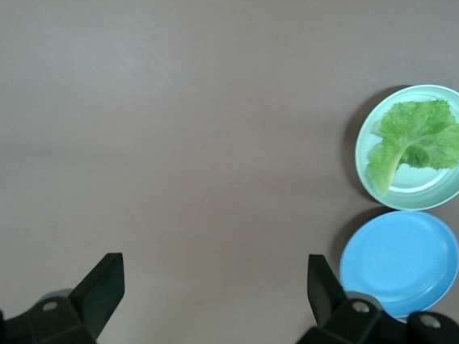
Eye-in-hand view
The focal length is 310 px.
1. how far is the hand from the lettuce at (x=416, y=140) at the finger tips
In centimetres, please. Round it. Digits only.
44
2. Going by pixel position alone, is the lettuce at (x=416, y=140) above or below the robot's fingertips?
above
